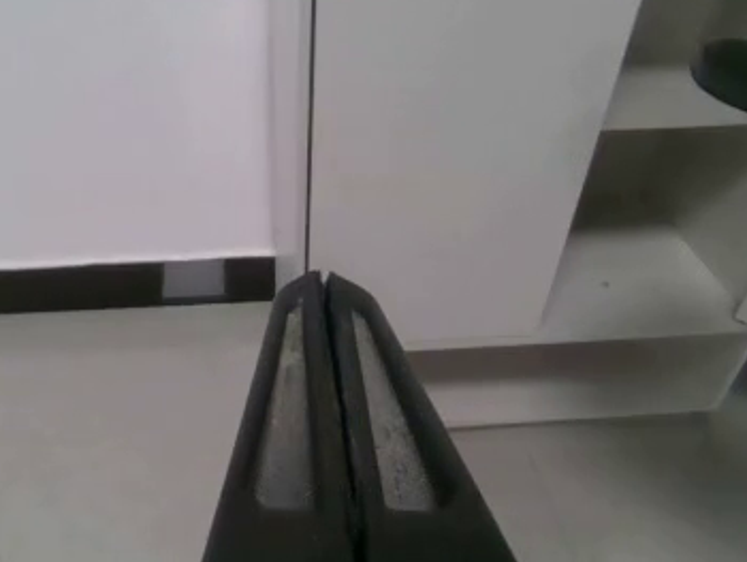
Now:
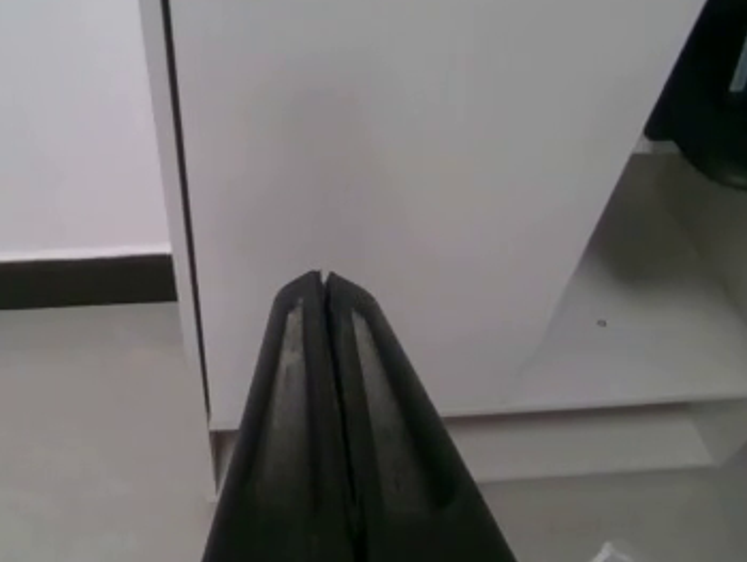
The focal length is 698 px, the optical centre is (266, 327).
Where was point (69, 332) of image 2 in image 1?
[172, 320]
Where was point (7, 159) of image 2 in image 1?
[138, 175]
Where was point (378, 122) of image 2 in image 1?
[448, 90]
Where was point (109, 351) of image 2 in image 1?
[206, 333]
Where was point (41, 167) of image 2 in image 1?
[162, 182]
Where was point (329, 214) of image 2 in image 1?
[414, 158]
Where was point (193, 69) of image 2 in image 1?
[339, 53]
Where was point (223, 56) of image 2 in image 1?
[358, 45]
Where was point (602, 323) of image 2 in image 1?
[602, 282]
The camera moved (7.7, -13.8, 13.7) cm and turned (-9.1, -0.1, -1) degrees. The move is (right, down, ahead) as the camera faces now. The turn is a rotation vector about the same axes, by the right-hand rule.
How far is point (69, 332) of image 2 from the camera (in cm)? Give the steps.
Same point in image 1: (172, 320)
Lens distortion: small
Corrected for the turn = (172, 320) rotated by (9.1, 0.1, 1) degrees = (173, 206)
Disparity in y = 206 - 332 = -126 px
Pixels from centre = 206 - 327 = -121 px
Depth = (focal length * move down - pixels from centre * move ahead) / disparity = (698 * (-13.8) - (-121) * 13.7) / (-126) = (-9632.4 - (-1657.7)) / (-126) = -7974.7 / (-126) = 63.3 cm
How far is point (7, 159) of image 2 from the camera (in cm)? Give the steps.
Same point in image 1: (138, 175)
Lens distortion: small
Corrected for the turn = (138, 175) rotated by (9.1, 0.1, 1) degrees = (137, 51)
Disparity in x = 137 - 7 = 130 px
Pixels from centre = 137 - 266 = -129 px
Depth = (focal length * move right - pixels from centre * move ahead) / disparity = (698 * 7.7 - (-129) * 13.7) / 130 = (5374.6 - (-1767.3)) / 130 = 7141.9 / 130 = 54.9 cm
